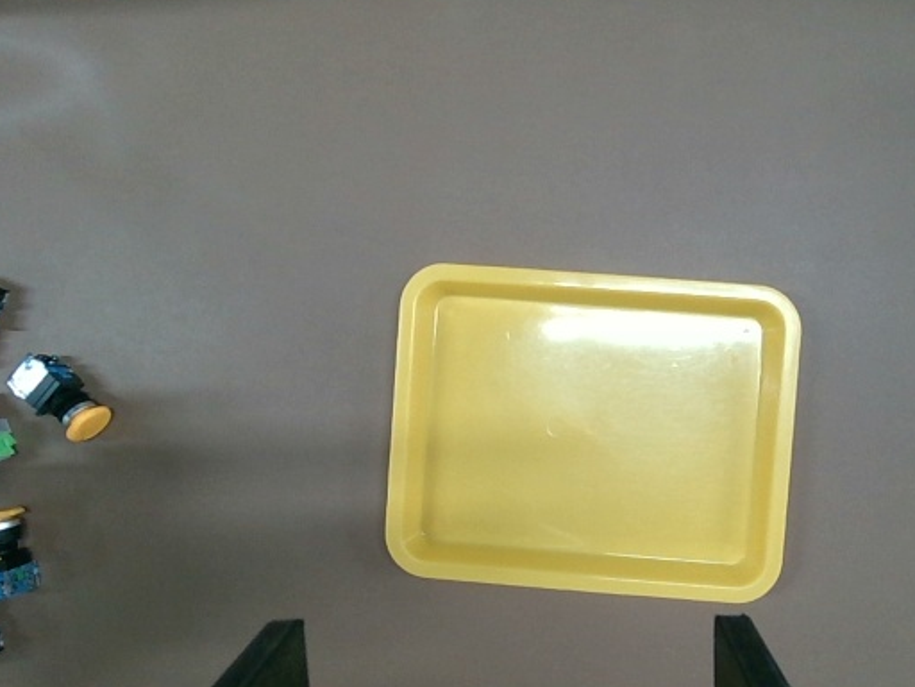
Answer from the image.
Would the gripper still be short of the yellow tray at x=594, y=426 after advancing 1000 millimeters in the direction it points? Nope
Which way to the yellow tray from the tool tip, left or right? Right
